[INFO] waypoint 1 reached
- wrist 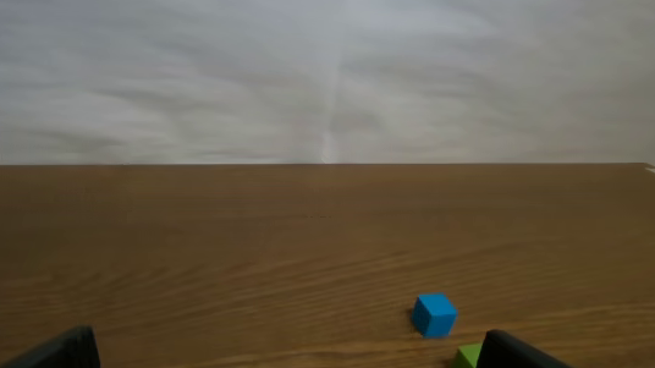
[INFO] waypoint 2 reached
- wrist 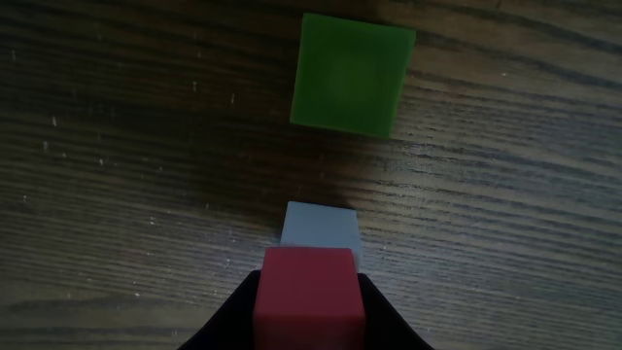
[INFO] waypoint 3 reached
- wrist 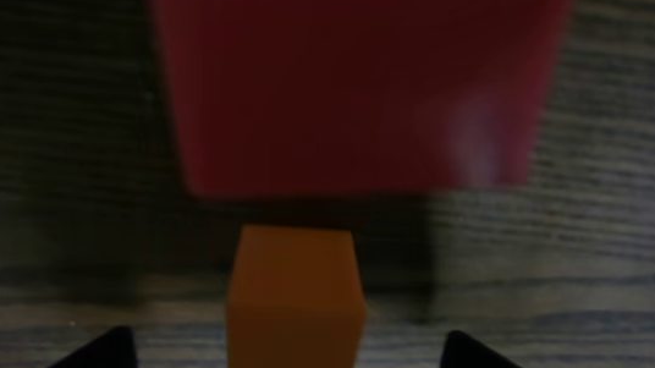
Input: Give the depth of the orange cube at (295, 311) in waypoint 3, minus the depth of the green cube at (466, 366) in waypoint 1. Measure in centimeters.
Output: -23.9 centimeters
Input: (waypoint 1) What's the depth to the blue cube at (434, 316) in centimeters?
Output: approximately 34.7 centimeters
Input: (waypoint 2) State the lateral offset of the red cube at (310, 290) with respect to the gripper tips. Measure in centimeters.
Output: 0.2 centimeters right
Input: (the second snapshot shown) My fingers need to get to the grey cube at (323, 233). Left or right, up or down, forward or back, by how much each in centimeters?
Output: 0.5 centimeters right, then 1.0 centimeters up, then 1.6 centimeters forward
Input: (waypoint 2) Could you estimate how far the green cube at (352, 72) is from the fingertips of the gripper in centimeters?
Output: approximately 6.5 centimeters
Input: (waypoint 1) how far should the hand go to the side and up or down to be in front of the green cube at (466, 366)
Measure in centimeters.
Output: 13.4 centimeters right, then 17.5 centimeters down
